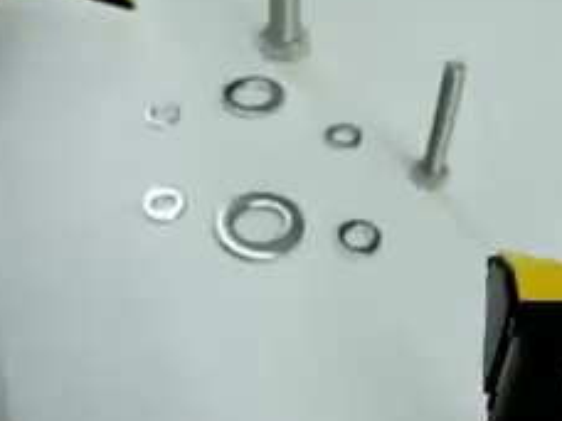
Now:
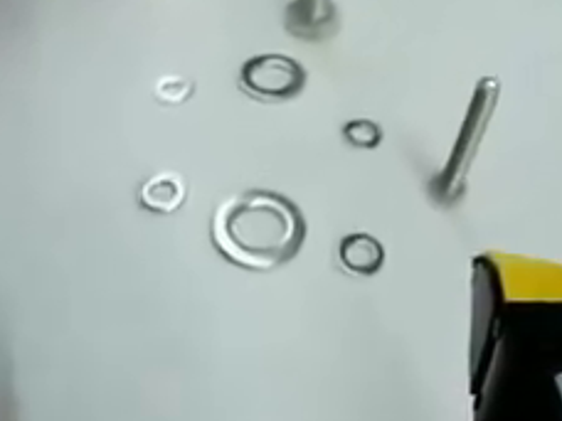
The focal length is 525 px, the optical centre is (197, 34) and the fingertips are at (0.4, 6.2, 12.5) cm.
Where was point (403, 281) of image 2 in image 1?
[401, 257]
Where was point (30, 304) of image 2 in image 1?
[27, 312]
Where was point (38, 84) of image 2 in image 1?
[31, 120]
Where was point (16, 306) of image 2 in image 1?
[9, 315]
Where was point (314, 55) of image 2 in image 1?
[290, 73]
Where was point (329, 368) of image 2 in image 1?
[342, 340]
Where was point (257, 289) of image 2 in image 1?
[260, 277]
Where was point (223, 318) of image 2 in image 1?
[228, 307]
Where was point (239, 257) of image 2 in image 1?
[242, 251]
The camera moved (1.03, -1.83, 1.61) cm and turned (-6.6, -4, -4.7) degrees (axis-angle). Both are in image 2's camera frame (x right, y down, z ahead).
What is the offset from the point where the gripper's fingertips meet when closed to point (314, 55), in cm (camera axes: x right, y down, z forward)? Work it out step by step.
Match in image 1: (290, 73)
Lens distortion: small
Corrected for the turn = (290, 73) rotated by (6.6, 4, 4.7) degrees = (327, 22)
Parallax in y = 22 - 55 = -33 px
Pixels from centre = 22 - 34 = -12 px
Depth = (focal length * move down - pixels from centre * move ahead) / parallax = (525 * (-1.83) - (-12) * 1.61) / (-33) = (-960.75 - (-19.32)) / (-33) = -941.43 / (-33) = 28.5 cm
Right of the camera: about 6.5 cm
Down from the camera: about 1.2 cm
Offset = (right, down, depth) - fingertips = (6.5, 1.2, 28.5) - (0.4, 6.2, 12.5) = (6.1, -5.0, 16.0) cm
Between the fingers? no
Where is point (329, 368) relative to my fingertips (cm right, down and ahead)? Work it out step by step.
Match in image 1: (342, 340)
Lens distortion: too large to triangulate
Depth: about 14.2 cm
Right of the camera: about 4.3 cm
Down from the camera: about 10.9 cm
Offset = (right, down, depth) - fingertips = (4.3, 10.9, 14.2) - (0.4, 6.2, 12.5) = (3.9, 4.7, 1.7) cm
Between the fingers? no
